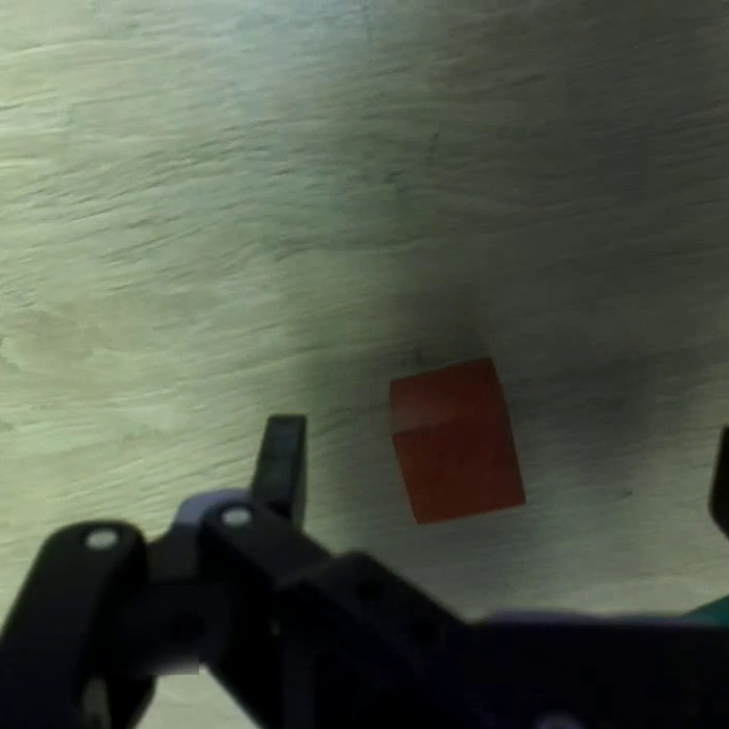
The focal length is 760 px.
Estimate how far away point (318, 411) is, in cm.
29.8
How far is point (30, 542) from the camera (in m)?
0.329
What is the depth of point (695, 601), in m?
0.336
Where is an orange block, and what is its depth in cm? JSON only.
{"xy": [455, 450], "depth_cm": 25.8}
